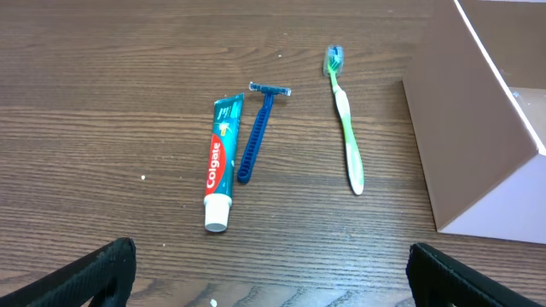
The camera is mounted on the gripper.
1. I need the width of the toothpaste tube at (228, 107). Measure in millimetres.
Probably around 20 millimetres.
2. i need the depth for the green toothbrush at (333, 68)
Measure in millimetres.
Roughly 310 millimetres from the viewpoint.
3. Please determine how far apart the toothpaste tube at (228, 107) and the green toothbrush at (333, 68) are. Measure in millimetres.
Straight line: 129 millimetres.
